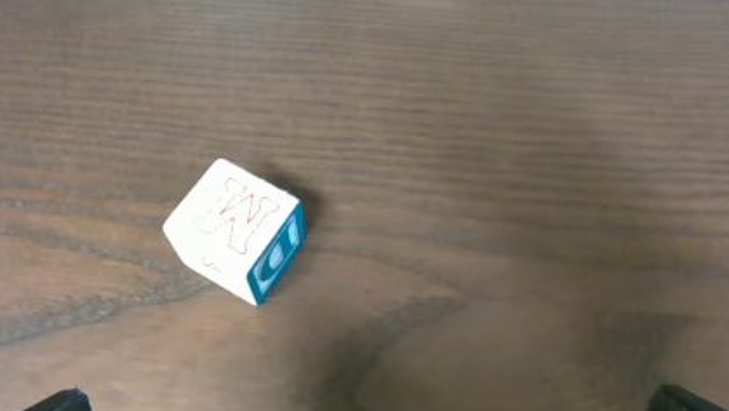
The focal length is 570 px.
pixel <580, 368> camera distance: 6.9 inches
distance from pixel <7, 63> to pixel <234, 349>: 6.0 inches
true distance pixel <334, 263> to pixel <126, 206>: 3.0 inches
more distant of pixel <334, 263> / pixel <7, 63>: pixel <7, 63>
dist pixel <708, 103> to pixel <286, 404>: 7.9 inches
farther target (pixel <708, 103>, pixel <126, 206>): pixel <708, 103>
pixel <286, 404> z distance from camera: 6.6 inches
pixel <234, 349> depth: 6.9 inches
